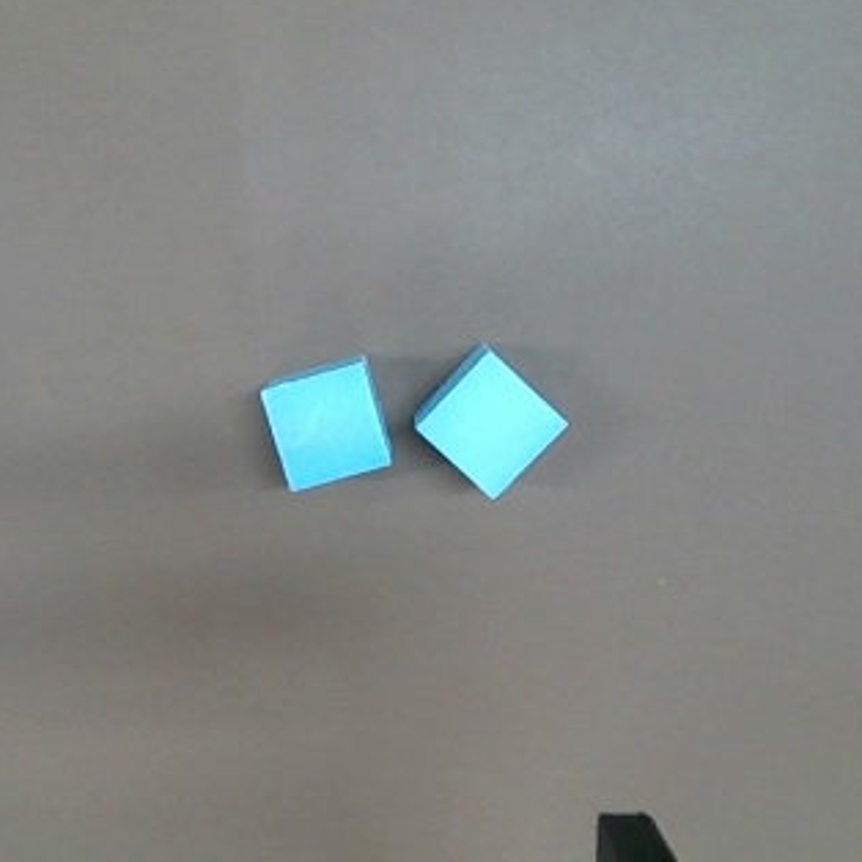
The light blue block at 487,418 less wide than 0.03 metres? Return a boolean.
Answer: False
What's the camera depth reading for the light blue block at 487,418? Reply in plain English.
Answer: Maybe 0.592 metres.
